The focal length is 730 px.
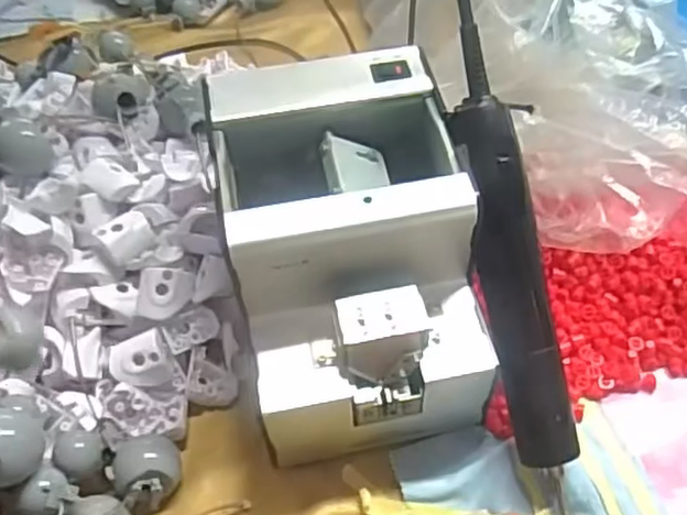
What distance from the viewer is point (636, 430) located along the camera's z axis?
43.4 centimetres

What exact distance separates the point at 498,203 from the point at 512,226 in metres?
0.01

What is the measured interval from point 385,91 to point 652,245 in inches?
8.33

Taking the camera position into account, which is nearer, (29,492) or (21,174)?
(29,492)

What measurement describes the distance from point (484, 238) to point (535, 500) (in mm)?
151

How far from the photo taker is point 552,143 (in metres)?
0.45

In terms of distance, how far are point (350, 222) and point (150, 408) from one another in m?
0.17

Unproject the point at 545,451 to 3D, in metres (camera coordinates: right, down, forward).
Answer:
(0.109, 0.105, 0.389)

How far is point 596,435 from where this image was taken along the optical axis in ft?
1.42

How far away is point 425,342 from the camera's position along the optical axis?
376mm

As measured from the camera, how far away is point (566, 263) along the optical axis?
0.47 meters

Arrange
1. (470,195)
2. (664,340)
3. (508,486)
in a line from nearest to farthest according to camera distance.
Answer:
(470,195), (508,486), (664,340)

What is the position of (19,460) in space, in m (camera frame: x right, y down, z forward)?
(-0.158, 0.100, 0.370)

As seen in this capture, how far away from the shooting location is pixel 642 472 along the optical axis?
41.6 centimetres

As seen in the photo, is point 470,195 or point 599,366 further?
point 599,366

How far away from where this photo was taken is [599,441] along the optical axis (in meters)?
0.43

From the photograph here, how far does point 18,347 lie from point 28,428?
0.12 metres

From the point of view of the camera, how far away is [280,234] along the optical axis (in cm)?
35.3

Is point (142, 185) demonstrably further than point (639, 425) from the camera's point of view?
Yes

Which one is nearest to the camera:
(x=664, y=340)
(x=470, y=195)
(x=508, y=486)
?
(x=470, y=195)

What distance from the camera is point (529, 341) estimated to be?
0.39 metres

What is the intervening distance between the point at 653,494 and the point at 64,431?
334 mm

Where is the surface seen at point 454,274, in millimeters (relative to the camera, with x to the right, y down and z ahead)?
(62, 10, 407)
